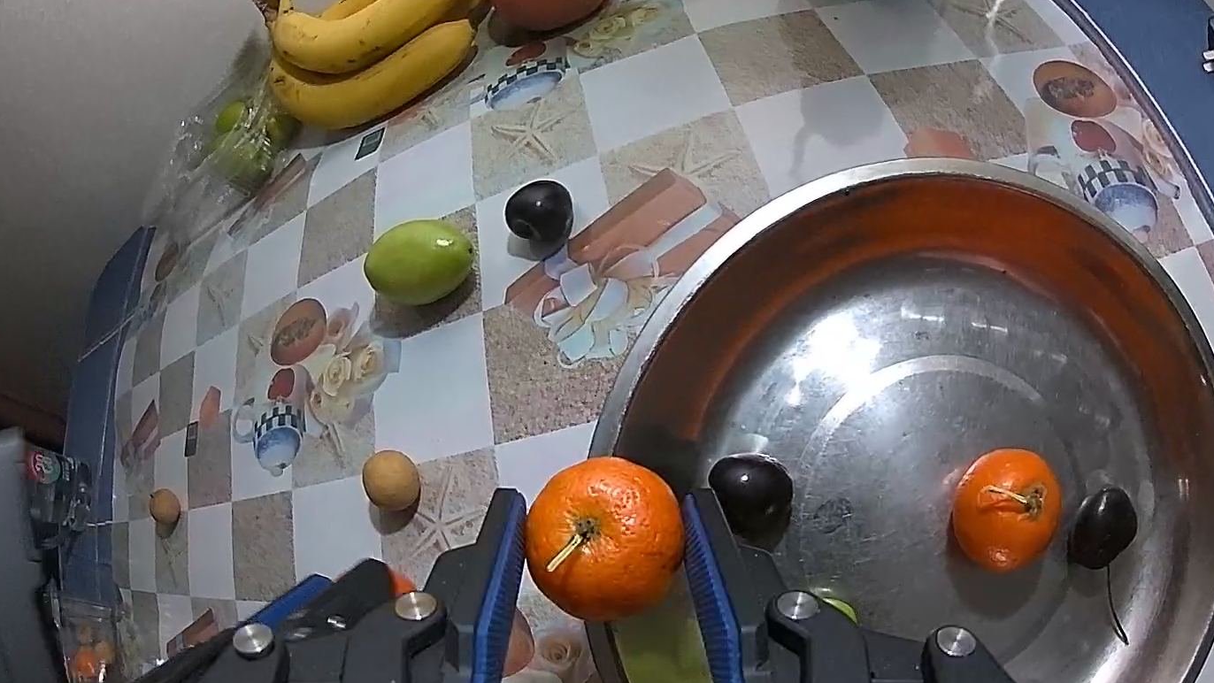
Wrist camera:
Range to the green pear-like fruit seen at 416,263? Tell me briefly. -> 0.225 m, roughly.
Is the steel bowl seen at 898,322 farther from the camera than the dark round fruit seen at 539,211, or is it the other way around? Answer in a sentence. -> The dark round fruit, it's more distant.
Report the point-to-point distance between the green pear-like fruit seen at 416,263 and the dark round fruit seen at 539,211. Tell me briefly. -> Looks like 0.058 m.
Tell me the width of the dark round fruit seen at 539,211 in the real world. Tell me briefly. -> The dark round fruit seen at 539,211: about 0.030 m.
